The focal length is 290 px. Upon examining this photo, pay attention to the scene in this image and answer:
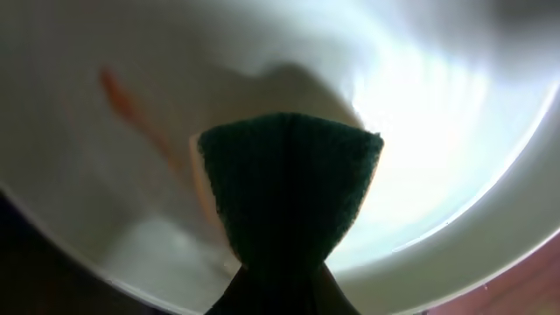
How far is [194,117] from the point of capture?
3.77 inches

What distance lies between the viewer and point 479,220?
11.1 centimetres

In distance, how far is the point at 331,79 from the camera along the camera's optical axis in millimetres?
97

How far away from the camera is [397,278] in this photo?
11.7 cm

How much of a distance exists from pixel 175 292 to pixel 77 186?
0.051 m

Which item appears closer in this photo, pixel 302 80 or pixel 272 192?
pixel 272 192

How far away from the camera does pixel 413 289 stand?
0.113 metres

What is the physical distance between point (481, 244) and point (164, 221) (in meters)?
0.120

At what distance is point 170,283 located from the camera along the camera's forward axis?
0.105m

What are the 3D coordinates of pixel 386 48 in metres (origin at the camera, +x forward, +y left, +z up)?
(0.094, -0.035, 0.036)

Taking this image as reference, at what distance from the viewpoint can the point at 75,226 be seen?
91mm

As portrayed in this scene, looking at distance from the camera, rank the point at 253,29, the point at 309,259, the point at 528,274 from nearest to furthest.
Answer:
the point at 309,259, the point at 253,29, the point at 528,274

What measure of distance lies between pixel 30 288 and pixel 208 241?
67mm

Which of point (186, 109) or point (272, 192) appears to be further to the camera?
point (186, 109)

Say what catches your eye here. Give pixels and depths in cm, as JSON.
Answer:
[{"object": "sponge", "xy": [289, 184], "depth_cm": 7.3}]

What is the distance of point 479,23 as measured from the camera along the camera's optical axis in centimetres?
9.3

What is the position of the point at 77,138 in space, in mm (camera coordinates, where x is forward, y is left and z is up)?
(87, 63, 6)
